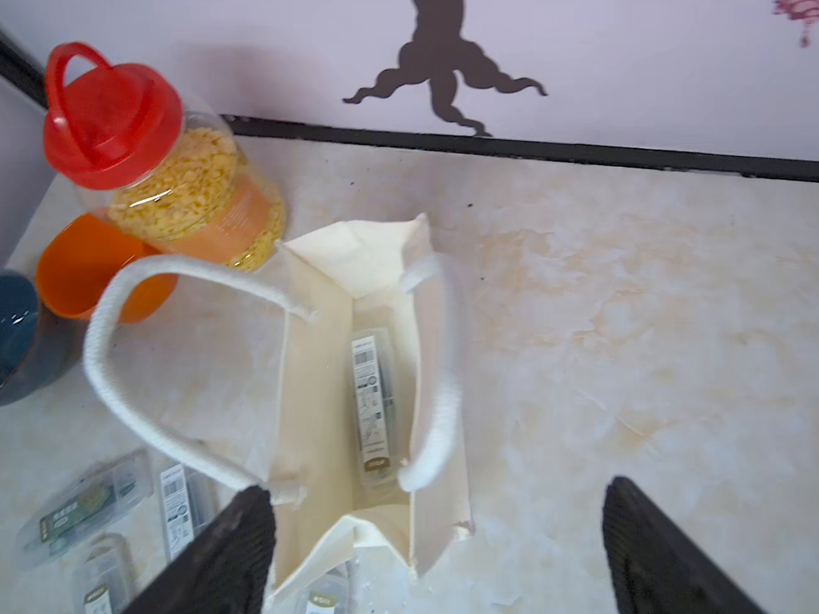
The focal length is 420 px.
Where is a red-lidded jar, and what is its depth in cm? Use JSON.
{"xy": [152, 159], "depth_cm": 34.9}
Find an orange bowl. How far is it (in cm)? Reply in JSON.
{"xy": [89, 251], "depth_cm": 49.1}
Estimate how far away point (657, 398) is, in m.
0.403
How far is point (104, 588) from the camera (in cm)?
38.9
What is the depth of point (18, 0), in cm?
51.2
